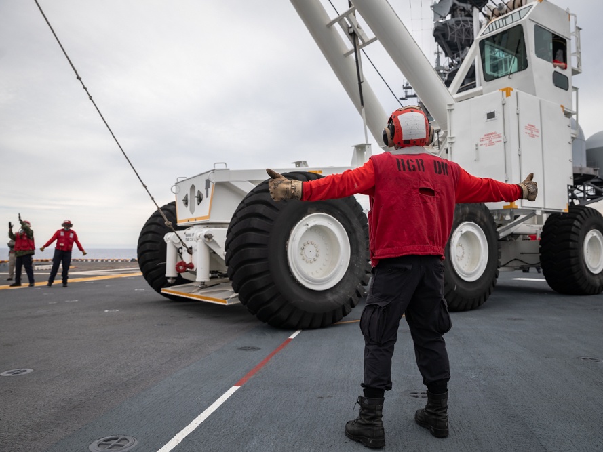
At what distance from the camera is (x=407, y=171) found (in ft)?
8.12

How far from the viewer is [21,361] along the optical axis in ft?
11.8

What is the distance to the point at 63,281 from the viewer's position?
10.3 meters

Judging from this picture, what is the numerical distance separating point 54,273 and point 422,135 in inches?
395

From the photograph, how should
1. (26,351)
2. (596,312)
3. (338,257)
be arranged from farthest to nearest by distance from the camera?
(596,312) → (338,257) → (26,351)

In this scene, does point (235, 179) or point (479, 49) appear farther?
point (479, 49)

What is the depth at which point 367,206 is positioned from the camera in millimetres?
5903

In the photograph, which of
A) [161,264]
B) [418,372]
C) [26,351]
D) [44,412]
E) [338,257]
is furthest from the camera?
[161,264]

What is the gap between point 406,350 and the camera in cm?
395

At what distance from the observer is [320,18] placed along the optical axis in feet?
23.1

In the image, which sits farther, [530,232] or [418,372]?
[530,232]

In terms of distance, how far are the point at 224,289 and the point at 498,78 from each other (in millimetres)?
6019

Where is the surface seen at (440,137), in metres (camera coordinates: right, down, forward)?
(2.33, -1.49, 7.54)

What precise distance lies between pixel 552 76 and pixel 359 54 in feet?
11.5

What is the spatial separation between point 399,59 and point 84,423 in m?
6.56

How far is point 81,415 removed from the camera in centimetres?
251

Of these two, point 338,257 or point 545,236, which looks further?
point 545,236

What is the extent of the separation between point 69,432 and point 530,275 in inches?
533

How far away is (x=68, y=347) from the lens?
4.08 m

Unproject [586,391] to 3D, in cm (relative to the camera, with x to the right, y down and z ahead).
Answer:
(182, 106, 288)

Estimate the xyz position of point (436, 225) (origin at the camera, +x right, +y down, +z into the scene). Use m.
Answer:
(0.75, 0.00, 2.50)

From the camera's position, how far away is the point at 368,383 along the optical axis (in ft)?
7.64

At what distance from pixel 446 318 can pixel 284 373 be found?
1316mm
